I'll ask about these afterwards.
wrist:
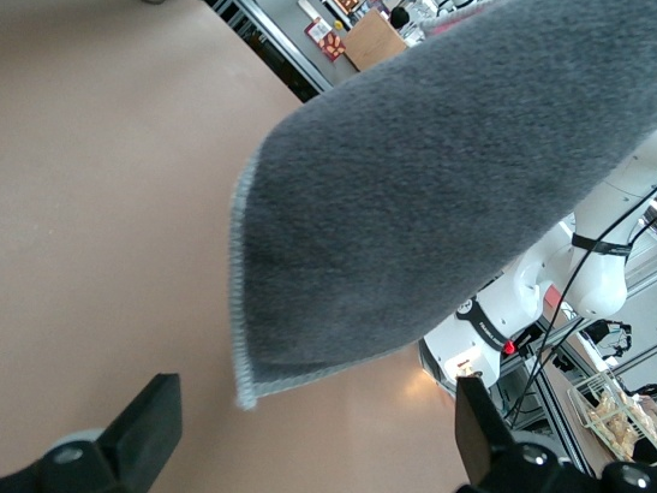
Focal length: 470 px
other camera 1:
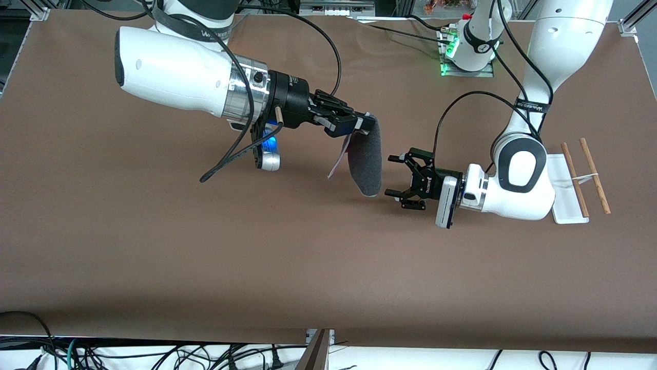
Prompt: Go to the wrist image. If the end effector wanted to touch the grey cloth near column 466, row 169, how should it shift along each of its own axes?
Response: right 5 cm / up 8 cm / forward 1 cm

